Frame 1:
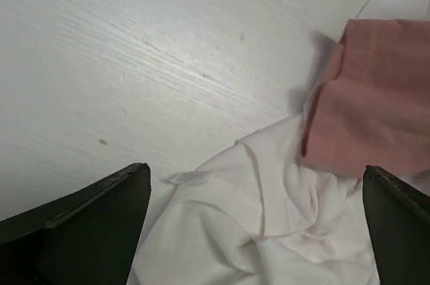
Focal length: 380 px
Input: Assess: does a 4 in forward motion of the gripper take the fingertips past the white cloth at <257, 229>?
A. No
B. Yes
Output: B. Yes
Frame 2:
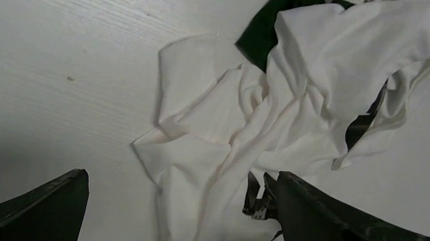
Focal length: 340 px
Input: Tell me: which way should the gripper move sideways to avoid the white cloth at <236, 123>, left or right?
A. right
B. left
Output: B. left
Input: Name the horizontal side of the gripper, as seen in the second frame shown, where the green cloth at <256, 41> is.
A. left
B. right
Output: B. right
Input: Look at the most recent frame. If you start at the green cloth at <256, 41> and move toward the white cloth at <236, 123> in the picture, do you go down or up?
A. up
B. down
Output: B. down
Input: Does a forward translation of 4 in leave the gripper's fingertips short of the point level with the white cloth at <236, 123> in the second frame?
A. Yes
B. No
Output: A. Yes
